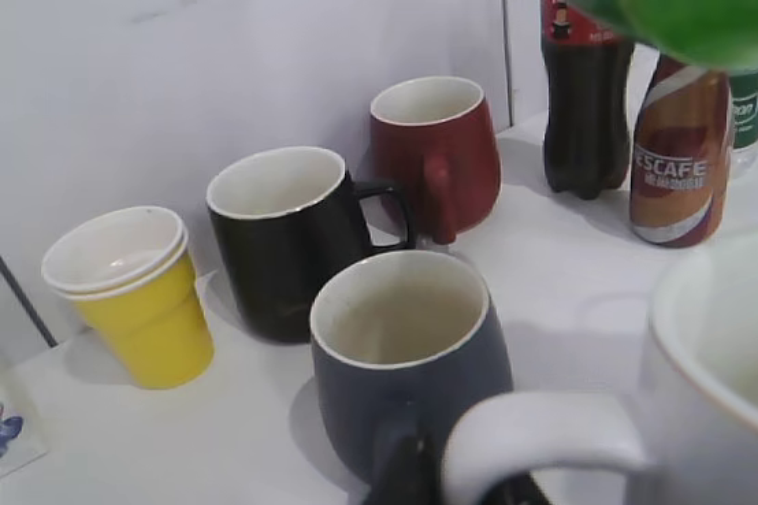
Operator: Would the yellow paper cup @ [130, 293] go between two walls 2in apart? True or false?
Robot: False
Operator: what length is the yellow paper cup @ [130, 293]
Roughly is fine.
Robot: I make the yellow paper cup @ [130, 293] about 10cm.
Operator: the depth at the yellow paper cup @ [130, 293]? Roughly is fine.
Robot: The camera is 34cm from the yellow paper cup @ [130, 293].
